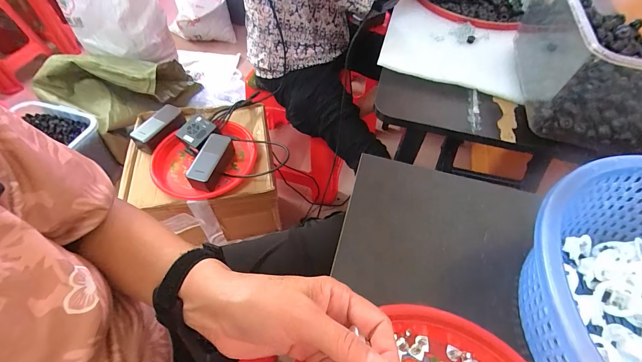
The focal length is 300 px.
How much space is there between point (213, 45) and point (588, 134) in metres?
1.74

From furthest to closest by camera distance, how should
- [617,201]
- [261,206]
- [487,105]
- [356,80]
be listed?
1. [356,80]
2. [261,206]
3. [487,105]
4. [617,201]

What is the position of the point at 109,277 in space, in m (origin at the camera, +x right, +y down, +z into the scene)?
(-0.188, 0.086, 0.268)

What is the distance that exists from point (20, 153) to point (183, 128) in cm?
53.1

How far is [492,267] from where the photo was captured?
0.33 metres

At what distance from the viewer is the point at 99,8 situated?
104.9cm

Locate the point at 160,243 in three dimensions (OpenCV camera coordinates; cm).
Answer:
(-13.9, 5.4, 26.1)

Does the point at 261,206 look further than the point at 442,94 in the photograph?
Yes

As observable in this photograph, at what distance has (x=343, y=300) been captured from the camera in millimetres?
214

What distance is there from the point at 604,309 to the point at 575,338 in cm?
15.5

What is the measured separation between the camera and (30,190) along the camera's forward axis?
0.739ft

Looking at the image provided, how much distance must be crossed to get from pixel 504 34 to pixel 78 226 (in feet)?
2.35

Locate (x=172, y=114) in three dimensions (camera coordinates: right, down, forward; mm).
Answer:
(-371, -166, 752)

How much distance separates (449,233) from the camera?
345 mm

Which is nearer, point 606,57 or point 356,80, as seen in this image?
point 606,57

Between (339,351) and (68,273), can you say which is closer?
(339,351)

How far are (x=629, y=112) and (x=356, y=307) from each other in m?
0.44

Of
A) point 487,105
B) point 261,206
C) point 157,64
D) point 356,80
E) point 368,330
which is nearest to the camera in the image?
point 368,330

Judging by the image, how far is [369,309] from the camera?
0.21m

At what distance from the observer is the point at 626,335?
27.3 centimetres

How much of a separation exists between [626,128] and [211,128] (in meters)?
0.73

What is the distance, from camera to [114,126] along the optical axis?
114.3cm

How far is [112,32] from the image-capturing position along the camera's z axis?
43.68 inches
